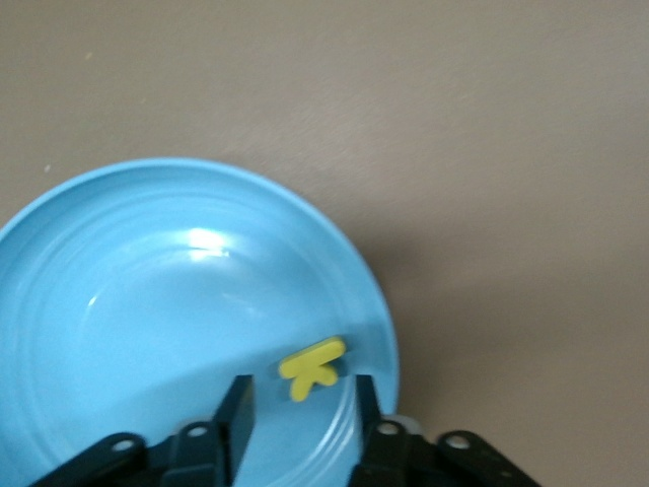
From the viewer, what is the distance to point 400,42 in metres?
0.188

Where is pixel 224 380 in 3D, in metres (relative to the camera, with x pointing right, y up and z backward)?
(-0.051, -0.065, -0.193)

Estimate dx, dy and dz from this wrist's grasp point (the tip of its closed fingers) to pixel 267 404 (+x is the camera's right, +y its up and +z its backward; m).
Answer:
(-0.020, -0.015, -0.030)

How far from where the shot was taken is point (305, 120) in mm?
190

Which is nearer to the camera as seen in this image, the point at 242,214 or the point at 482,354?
the point at 242,214

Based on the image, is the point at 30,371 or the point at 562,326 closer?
the point at 30,371

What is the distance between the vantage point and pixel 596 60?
0.632ft

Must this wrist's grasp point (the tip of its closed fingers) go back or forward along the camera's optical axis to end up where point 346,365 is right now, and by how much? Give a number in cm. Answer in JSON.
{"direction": "forward", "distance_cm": 2.8}

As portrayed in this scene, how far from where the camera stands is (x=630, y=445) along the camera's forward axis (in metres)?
0.213

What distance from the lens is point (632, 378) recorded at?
0.209 meters

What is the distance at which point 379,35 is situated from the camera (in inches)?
7.39

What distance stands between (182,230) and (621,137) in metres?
0.223

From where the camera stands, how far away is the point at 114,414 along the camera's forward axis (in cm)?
19.1

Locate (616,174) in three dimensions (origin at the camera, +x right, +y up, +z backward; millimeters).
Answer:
(147, 38, -199)

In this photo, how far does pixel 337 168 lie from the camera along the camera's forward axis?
7.60 inches

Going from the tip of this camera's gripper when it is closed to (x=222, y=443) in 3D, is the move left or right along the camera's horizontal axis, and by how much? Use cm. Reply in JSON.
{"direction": "left", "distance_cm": 2.2}

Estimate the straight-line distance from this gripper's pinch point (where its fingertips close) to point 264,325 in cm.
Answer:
4.2

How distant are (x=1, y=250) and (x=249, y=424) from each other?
13.1 cm

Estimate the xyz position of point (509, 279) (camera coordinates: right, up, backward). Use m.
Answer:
(0.094, -0.016, -0.202)

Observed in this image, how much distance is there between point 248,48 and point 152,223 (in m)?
0.095

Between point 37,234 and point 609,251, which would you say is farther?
point 609,251

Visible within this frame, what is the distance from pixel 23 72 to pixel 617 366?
33.3cm

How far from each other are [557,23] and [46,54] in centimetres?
24.5

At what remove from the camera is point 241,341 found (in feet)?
0.629
